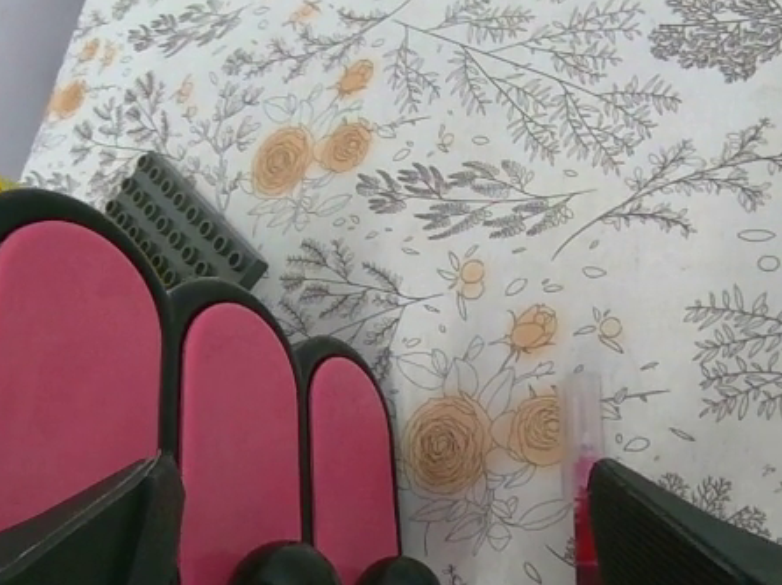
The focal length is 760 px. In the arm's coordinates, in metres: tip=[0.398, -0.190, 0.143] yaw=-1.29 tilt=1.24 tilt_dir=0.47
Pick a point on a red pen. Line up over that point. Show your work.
Red pen: pixel (581, 398)
Where the gripper would land: (572, 533)
Error right in the image ≈ 0.009 m
Error up in the image ≈ 0.045 m
Image right, in the arm's axes = (cos(yaw), sin(yaw)) = (cos(-1.29), sin(-1.29)) = (0.277, -0.961)
Image up, in the arm's axes = (-sin(yaw), cos(yaw)) = (0.961, 0.277)
Move = error right * image right + error up * image up = 0.009 * (0.277, -0.961) + 0.045 * (0.961, 0.277) = (0.046, 0.004) m
Target = tip + move = (0.398, -0.190) + (0.046, 0.004) = (0.444, -0.186) m
Distance to move = sqrt(0.046^2 + 0.004^2) = 0.046 m
Lined up already (within 0.02 m)? 0.046 >= 0.02, so no
